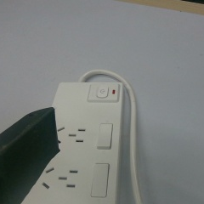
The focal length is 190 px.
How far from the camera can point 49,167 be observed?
7.42 inches

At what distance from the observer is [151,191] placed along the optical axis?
0.18m

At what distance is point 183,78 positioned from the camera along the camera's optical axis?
261 mm

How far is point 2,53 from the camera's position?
35.1cm

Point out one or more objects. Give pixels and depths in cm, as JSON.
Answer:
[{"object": "white power strip", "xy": [85, 144], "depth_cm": 19.8}, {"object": "square switch button", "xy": [98, 93], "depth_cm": 23.1}]

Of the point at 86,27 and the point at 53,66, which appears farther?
the point at 86,27

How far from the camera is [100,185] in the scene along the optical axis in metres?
0.17

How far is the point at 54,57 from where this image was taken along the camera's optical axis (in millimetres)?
327

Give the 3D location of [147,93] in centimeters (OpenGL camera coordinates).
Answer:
(6.4, 1.3, -25.5)

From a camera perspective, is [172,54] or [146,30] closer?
[172,54]

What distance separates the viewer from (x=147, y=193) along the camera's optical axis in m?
0.18

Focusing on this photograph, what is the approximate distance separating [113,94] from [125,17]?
0.741 feet

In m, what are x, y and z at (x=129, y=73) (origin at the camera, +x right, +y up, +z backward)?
(0.043, 0.044, -0.281)

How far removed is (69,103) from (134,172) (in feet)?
0.37

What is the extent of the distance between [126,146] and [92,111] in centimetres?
5.7

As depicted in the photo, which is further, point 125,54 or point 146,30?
point 146,30

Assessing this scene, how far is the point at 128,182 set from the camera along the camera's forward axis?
0.624ft

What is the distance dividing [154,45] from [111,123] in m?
0.18
